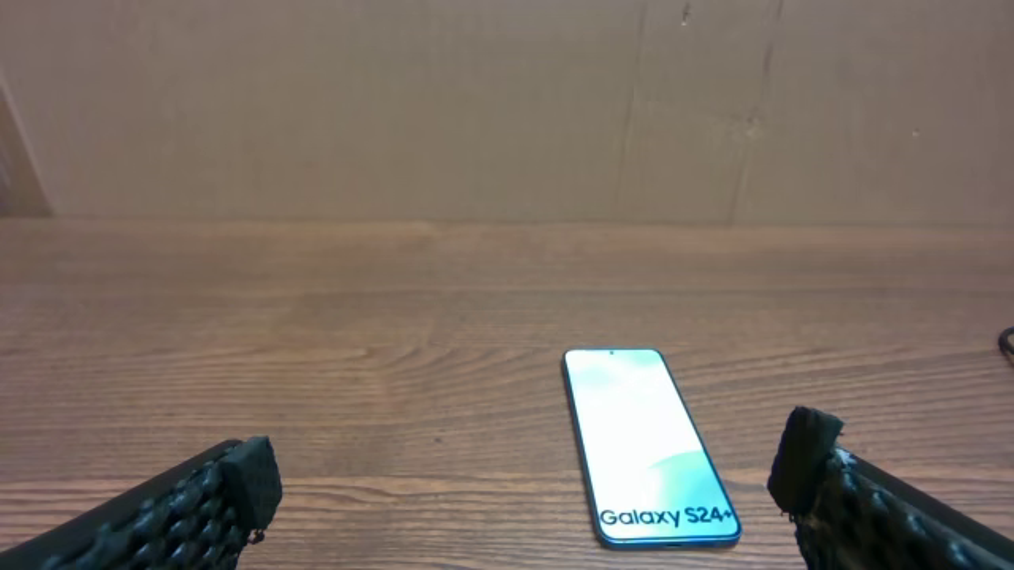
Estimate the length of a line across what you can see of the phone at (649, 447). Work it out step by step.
Actual span: about 7.6 cm
Edge pixels: (582, 461), (699, 438)
Span in the image = sqrt((699 - 582)^2 + (461 - 438)^2) = 119 px
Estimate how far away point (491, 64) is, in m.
0.525
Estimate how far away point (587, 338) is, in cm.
41.7
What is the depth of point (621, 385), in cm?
35.9
